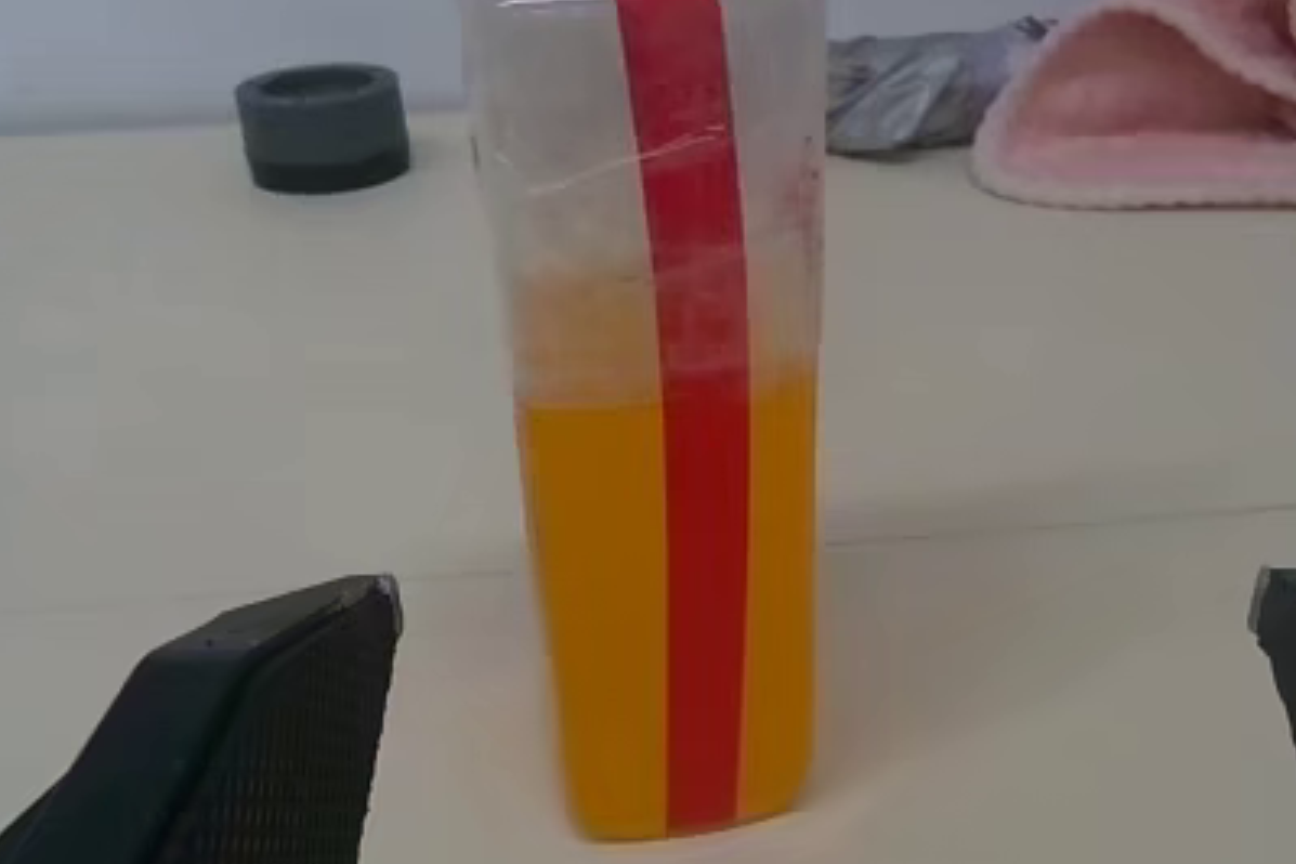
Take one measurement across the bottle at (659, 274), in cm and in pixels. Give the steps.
Real size ≈ 4.1 cm
Endpoints: (504, 283), (822, 265)
Size in the image = √((822 − 504)² + (283 − 265)²) = 319 px
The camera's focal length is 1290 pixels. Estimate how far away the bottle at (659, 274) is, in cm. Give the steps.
Distance from the camera = focal length × real size ÷ size in the image = 1290 × 4.1 ÷ 319 = 16.6 cm
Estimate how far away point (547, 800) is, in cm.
22.2
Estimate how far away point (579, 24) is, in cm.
14.8
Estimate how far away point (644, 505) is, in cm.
17.7
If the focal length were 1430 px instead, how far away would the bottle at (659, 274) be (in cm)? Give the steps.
Distance from the camera = focal length × real size ÷ size in the image = 1430 × 4.1 ÷ 319 = 18.4 cm
